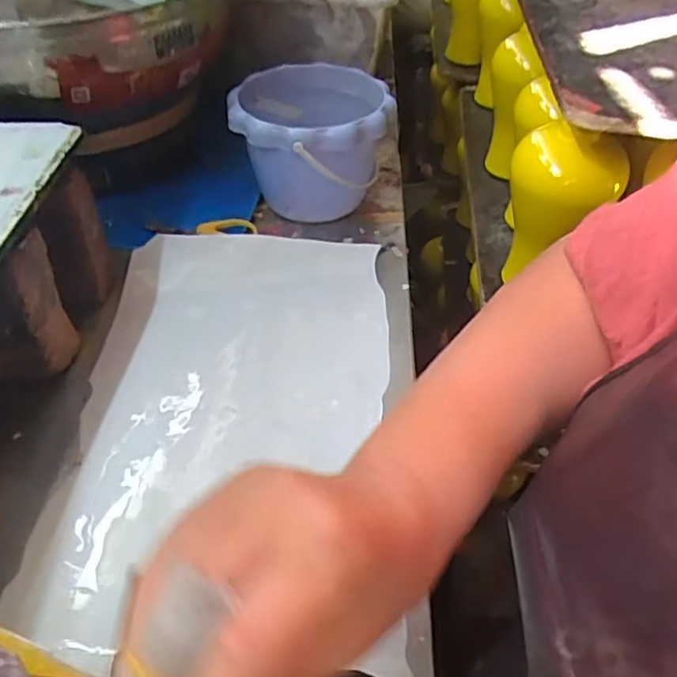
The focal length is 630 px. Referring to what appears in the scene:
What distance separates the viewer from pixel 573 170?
22.00 inches

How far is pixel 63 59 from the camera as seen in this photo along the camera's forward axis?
50.5 centimetres

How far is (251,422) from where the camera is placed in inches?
18.00

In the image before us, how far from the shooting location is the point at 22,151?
0.47 meters

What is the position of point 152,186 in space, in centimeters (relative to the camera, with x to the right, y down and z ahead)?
(-19.5, -15.9, 66.0)

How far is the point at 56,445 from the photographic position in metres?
0.44

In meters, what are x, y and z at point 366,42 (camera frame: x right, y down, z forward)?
(0.035, -0.368, 0.783)

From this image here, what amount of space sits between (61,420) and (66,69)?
0.935 ft

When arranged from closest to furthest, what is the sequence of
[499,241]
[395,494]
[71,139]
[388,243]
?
[395,494] < [71,139] < [388,243] < [499,241]

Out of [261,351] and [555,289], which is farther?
[261,351]

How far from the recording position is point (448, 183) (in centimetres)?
127.4

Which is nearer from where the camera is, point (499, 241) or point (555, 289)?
point (555, 289)

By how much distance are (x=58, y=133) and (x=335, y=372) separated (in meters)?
0.28

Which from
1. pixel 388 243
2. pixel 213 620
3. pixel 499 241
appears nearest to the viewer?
pixel 213 620

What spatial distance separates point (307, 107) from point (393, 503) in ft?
1.67

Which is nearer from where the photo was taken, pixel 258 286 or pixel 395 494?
pixel 395 494

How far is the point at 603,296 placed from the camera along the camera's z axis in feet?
1.09

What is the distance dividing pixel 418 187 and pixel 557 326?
0.67 meters

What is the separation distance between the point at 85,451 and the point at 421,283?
844 millimetres

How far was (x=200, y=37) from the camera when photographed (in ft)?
1.88

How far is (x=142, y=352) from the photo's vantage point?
0.50m

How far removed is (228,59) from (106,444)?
43.4 cm

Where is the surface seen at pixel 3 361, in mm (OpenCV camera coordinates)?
(-254, 17, 478)
